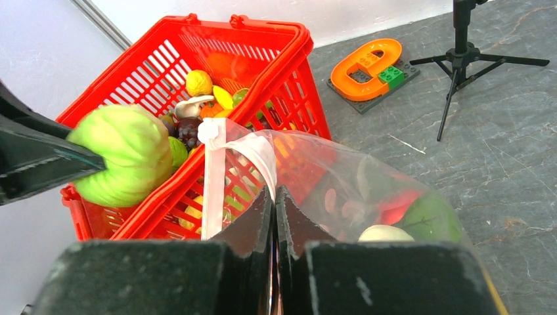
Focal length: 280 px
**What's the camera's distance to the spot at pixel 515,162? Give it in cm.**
35.5 centimeters

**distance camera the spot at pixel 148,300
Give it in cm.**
2.9 centimeters

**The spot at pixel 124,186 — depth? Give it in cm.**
26.3 centimeters

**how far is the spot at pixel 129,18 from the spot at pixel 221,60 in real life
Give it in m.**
0.473 meters

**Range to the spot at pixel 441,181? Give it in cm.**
38.5 centimeters

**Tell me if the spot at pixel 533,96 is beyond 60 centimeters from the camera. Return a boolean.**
False

